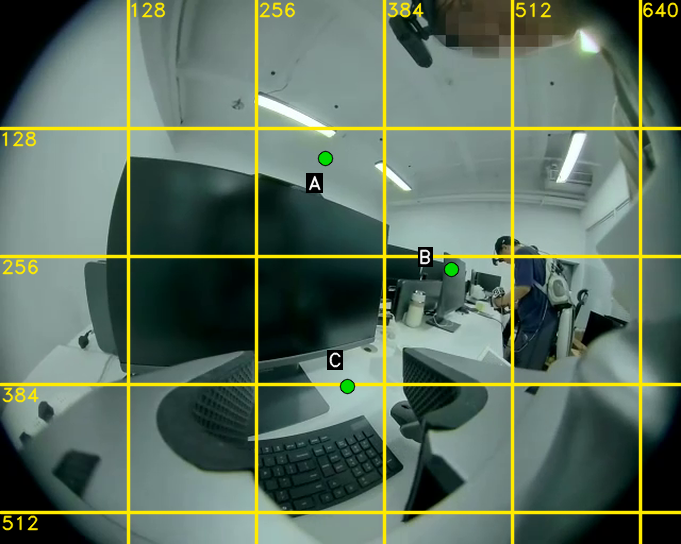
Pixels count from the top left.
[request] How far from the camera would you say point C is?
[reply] 37.6 centimetres
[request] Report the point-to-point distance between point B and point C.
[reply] 79.7 centimetres
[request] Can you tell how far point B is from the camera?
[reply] 78.4 centimetres
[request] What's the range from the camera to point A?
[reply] 327.0 centimetres
